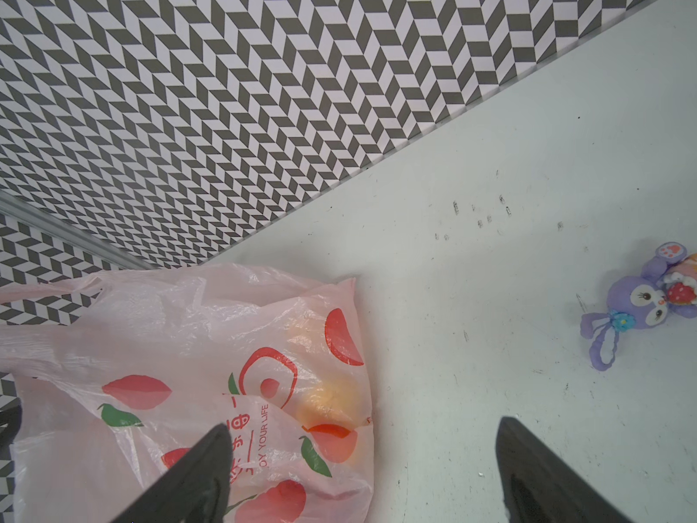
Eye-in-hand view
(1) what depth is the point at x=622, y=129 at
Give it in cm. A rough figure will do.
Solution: 28cm
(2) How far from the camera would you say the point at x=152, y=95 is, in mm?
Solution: 454mm
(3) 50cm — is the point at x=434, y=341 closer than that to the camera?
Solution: yes
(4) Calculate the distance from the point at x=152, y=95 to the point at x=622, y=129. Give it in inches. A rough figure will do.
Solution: 23in
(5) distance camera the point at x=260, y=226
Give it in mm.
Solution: 677mm
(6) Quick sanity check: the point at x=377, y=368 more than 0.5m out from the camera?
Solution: no
